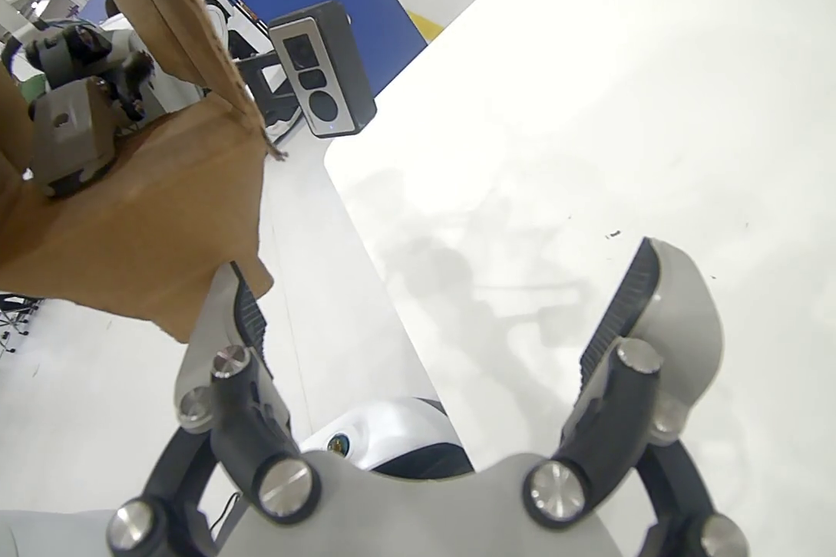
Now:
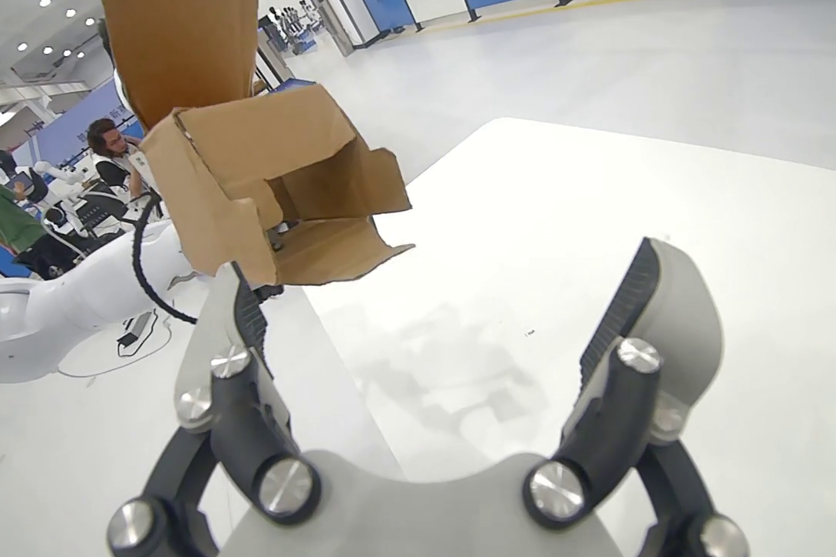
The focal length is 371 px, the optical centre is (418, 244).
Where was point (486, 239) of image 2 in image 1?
[555, 91]
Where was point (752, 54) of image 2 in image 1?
out of view
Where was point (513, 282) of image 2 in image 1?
[592, 152]
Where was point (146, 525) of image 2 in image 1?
on the gripper
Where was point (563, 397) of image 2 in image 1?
hidden
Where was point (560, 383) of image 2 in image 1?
hidden
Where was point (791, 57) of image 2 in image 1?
out of view
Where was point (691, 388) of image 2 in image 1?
on the gripper
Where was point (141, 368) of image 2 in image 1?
hidden
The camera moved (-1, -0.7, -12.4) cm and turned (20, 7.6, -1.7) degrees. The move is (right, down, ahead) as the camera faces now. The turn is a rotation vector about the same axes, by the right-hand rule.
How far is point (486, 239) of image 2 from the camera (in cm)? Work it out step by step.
Same point in image 1: (555, 91)
Lens distortion: small
Without the rotation = (555, 91) rotated by (-20, -7.6, 1.7) degrees = (496, 234)
Parallax in x = 496 - 486 = 10 px
Pixels from centre = 496 - 418 = 78 px
Depth = (focal length · move right - pixels from centre · move ahead) / parallax = (371 · (-1) - 78 · (-12.4)) / 10 = (-371 - (-967.2)) / 10 = 596.2 / 10 = 59.6 cm
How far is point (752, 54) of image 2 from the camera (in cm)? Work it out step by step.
Same point in image 1: out of view, so can't triangulate
Depth by eye ≈ 174.1 cm
